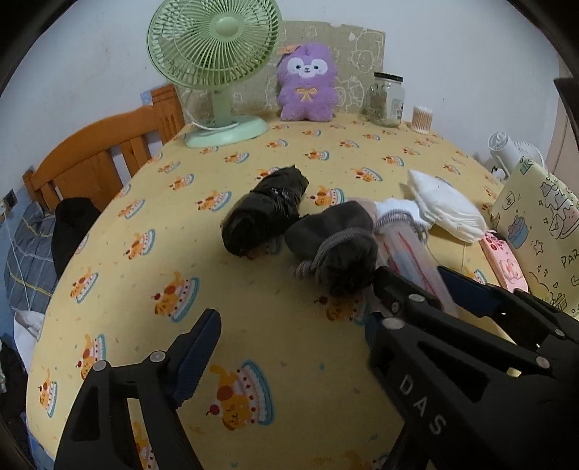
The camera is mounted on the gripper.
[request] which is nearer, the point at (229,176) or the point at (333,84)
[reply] the point at (229,176)
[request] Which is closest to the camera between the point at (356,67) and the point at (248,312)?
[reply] the point at (248,312)
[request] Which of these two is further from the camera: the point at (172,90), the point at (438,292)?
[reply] the point at (172,90)
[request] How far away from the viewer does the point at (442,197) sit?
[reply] roughly 15.9 centimeters
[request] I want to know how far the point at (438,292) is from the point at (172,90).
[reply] roughly 66.5 centimeters
